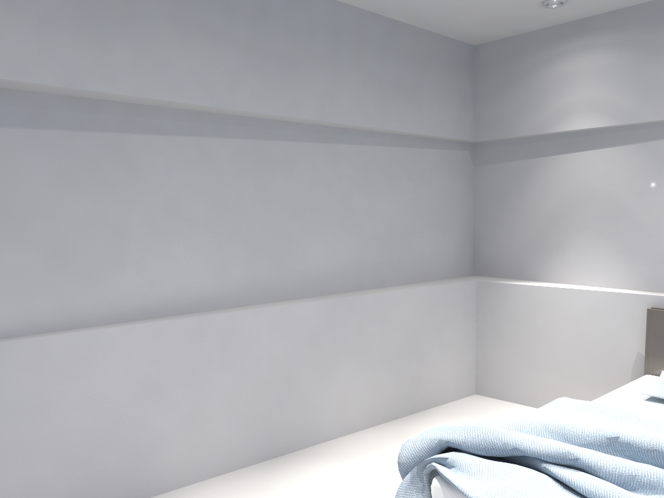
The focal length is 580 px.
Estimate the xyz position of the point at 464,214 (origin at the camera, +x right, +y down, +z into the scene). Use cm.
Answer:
(109, -28, 471)

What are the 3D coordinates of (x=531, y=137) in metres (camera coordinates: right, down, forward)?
(1.51, -0.84, 4.36)

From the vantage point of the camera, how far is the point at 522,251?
446cm

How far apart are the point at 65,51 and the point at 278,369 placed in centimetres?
198

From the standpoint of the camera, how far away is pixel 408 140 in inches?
166

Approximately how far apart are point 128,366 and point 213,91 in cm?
146

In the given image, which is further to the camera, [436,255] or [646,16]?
[436,255]

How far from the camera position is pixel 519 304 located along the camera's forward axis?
4.24m

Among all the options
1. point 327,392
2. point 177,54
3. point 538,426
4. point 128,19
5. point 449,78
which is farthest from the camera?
point 449,78

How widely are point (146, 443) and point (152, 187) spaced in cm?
131

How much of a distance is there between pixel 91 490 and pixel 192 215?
1442mm

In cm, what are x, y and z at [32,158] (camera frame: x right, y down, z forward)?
(-135, -41, 259)

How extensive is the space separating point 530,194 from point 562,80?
85 cm

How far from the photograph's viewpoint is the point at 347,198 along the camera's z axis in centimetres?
386

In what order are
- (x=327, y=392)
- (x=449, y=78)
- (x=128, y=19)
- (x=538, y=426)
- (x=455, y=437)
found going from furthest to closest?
(x=449, y=78) → (x=327, y=392) → (x=128, y=19) → (x=538, y=426) → (x=455, y=437)

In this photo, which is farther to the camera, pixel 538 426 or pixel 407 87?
pixel 407 87

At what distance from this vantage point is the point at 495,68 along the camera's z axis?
4.44 meters

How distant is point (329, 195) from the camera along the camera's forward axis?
12.3ft

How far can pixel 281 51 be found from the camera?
3282mm

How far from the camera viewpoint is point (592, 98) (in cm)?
391

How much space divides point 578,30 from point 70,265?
3558mm

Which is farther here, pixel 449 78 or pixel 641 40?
pixel 449 78

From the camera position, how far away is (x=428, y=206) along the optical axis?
4.41 meters
